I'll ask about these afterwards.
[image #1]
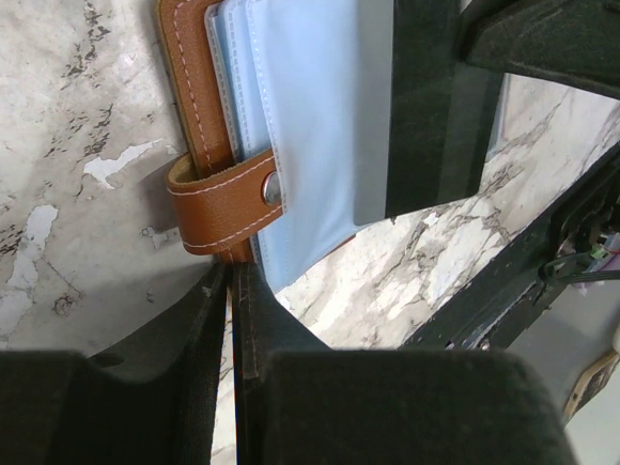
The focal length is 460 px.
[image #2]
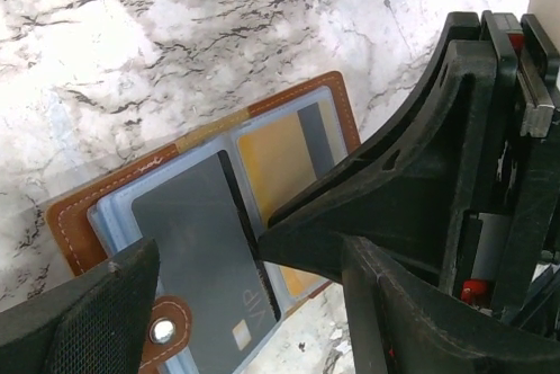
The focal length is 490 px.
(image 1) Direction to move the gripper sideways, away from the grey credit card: left.
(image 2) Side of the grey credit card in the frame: left.
